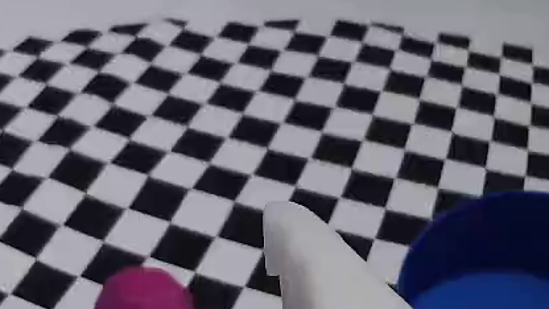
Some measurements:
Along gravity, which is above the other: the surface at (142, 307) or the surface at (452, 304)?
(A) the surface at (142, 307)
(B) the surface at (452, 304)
A
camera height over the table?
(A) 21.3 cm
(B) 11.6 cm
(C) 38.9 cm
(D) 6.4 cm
A
